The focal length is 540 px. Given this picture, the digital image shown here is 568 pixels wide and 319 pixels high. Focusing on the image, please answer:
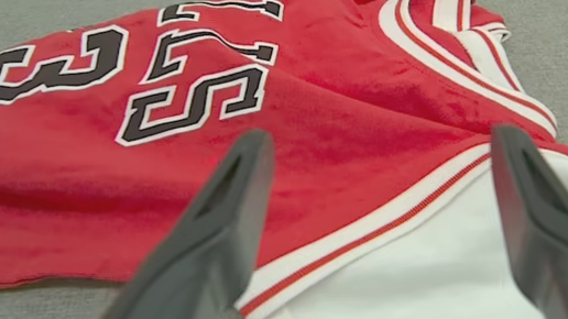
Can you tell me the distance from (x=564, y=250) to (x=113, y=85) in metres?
0.227

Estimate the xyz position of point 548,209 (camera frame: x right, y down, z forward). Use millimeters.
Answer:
(41, 8, 80)

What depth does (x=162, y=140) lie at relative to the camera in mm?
250

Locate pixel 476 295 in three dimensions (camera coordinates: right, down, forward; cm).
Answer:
(6.9, 4.9, 19.5)

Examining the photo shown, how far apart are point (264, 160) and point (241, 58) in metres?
0.155

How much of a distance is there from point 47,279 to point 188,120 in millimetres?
82

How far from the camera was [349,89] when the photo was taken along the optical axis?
0.807ft

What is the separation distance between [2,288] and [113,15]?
0.708 ft

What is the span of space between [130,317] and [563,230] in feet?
0.197

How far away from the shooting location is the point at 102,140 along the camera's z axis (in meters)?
0.255

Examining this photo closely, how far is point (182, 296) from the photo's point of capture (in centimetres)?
7.7

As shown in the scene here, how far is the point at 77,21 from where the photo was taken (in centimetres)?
37.3

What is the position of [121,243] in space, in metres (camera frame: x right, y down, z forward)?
(-0.061, 0.032, 0.223)

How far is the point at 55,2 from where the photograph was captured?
40.6 centimetres

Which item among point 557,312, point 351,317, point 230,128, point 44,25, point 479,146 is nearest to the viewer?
point 557,312

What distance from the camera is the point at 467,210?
20.2 cm

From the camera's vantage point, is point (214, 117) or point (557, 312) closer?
point (557, 312)

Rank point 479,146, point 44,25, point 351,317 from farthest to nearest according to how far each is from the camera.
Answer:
point 44,25
point 479,146
point 351,317

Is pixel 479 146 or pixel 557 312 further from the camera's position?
pixel 479 146

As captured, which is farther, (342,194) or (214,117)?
(214,117)

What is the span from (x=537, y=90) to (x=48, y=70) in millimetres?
252

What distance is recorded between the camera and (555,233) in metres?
0.076

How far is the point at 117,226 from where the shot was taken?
22.9cm
